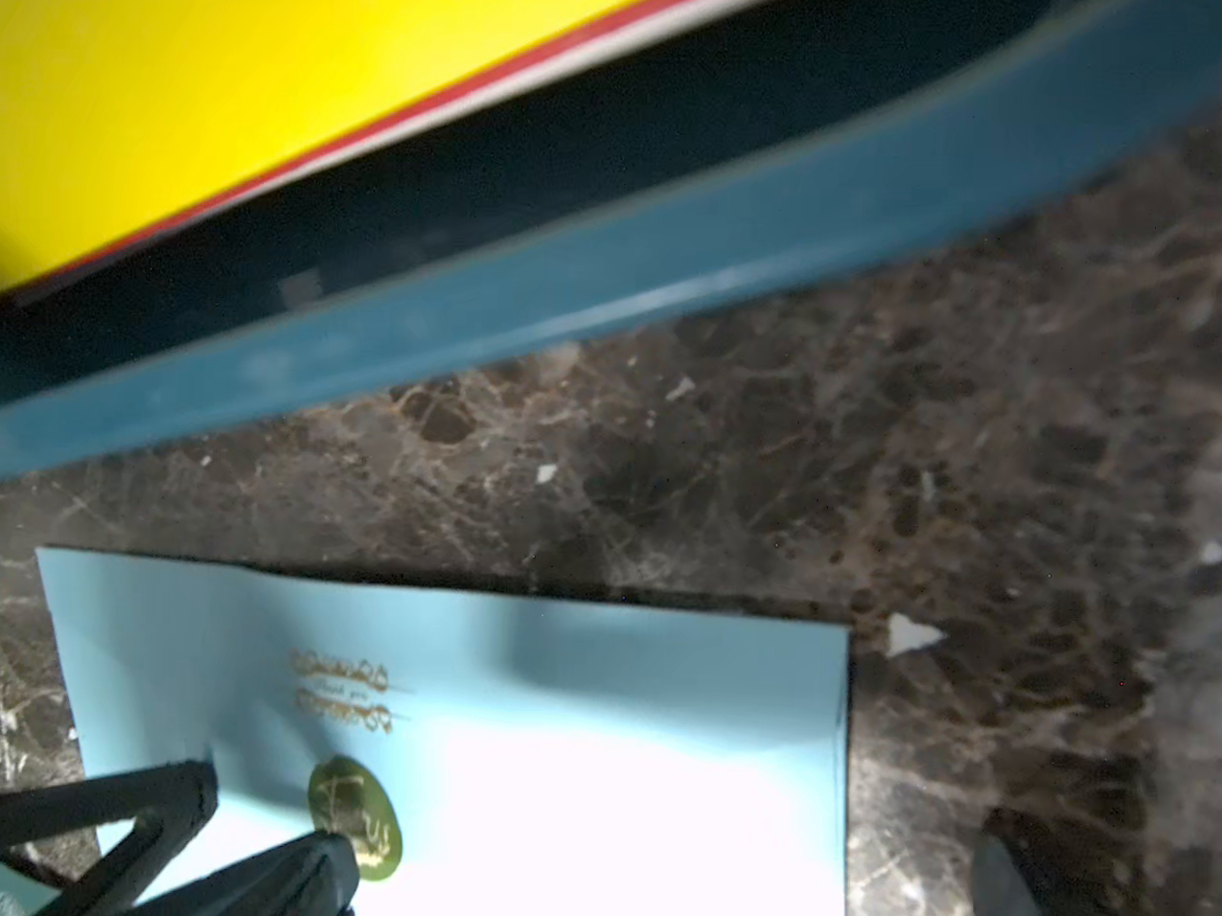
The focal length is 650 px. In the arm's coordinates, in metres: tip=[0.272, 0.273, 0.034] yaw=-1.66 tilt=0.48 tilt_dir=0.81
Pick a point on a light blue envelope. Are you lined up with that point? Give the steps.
Light blue envelope: pixel (605, 755)
Spot straight below the gripper: (708, 783)
Gap right in the picture ≈ -0.020 m
Gap up in the picture ≈ 0.001 m
Picture right, in the arm's axes = (cos(yaw), sin(yaw)) = (cos(-1.66), sin(-1.66)) = (-0.089, -0.996)
Picture up, in the arm's axes = (-sin(yaw), cos(yaw)) = (0.996, -0.089)
Move = gap right * picture right + gap up * picture up = -0.020 * (-0.089, -0.996) + 0.001 * (0.996, -0.089) = (0.003, 0.020) m
Goal = tip + move = (0.272, 0.273) + (0.003, 0.020) = (0.275, 0.293) m
Length of the move = sqrt(0.003^2 + 0.020^2) = 0.02022 m
Lined up (within 0.02 m)? 0.02022 >= 0.02, so no
